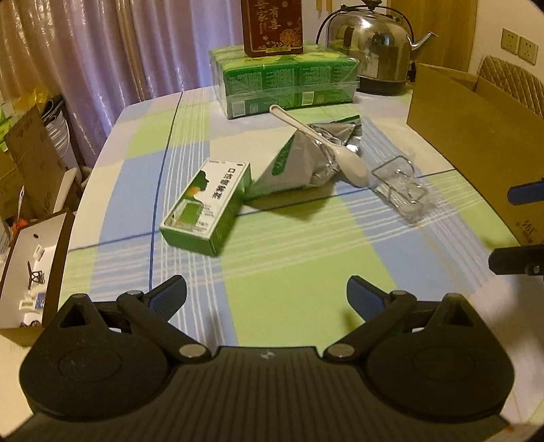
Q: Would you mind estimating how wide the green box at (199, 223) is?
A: Approx. 5.8 centimeters
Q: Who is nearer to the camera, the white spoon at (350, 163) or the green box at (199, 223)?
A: The green box
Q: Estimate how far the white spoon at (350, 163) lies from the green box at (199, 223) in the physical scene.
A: Approx. 17.3 centimeters
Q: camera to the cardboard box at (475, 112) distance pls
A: Approx. 24.0 centimeters
